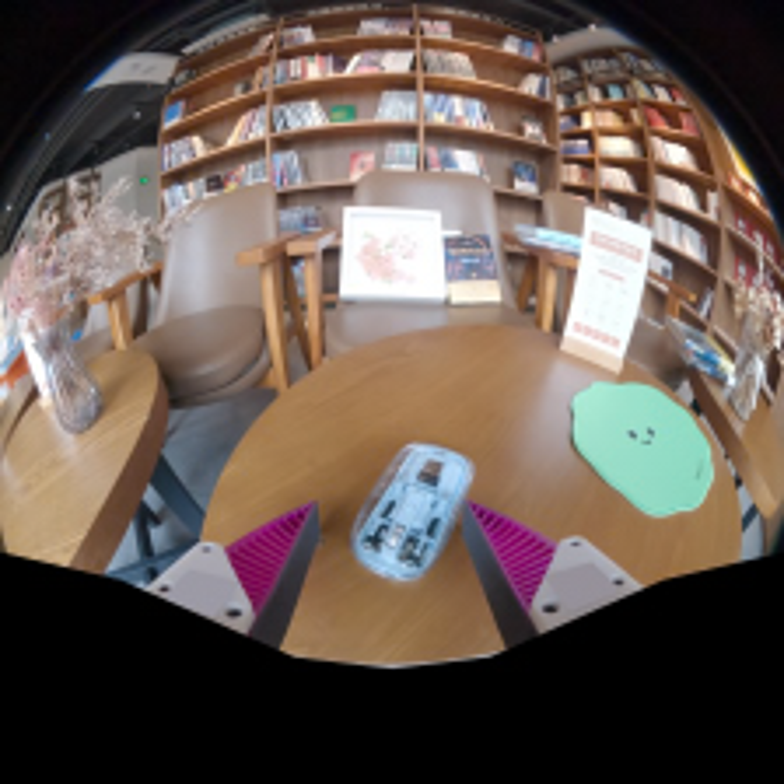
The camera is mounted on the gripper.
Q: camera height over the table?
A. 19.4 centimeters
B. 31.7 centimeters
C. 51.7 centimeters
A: A.
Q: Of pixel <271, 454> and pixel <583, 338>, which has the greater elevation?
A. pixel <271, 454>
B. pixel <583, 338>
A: B.
